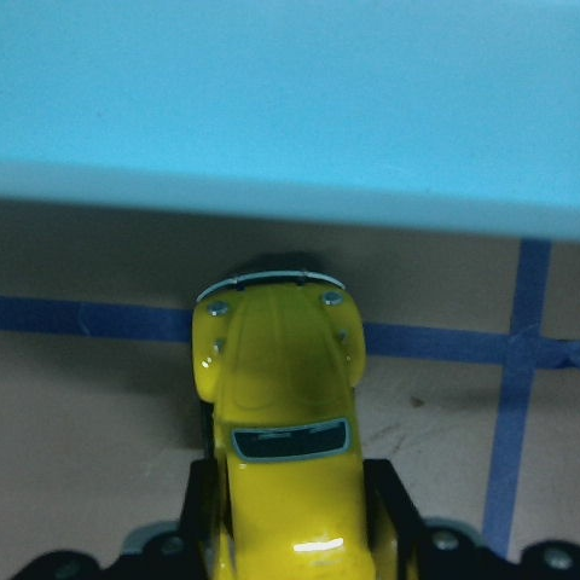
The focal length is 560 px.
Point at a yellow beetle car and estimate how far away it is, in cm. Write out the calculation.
Position in the image: (277, 335)
Opposite edges: (211, 429), (356, 423)
Span in the image = sqrt((356 - 211)^2 + (429 - 423)^2) = 145 px
Actual span: about 3.7 cm
Depth = focal length * actual span / span in the image = 560 * 3.7 / 145 = 14.3 cm
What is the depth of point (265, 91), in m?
0.161
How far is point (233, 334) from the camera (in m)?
0.152
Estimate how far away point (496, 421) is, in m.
0.182
